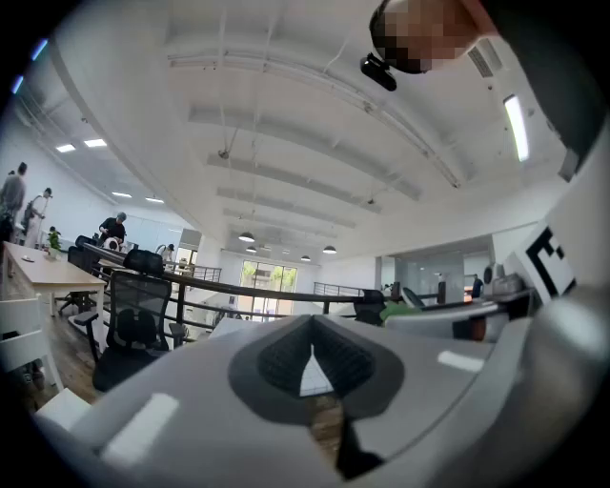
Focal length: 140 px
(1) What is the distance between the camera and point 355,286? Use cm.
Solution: The depth is 538.7 cm.
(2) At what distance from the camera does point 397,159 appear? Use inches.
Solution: 96.8 in or so.
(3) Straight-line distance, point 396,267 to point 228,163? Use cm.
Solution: Best guess: 681.8 cm.
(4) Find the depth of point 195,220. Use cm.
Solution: About 358.4 cm from the camera.
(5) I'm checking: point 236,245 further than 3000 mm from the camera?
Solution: yes
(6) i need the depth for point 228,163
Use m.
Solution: 3.164 m.
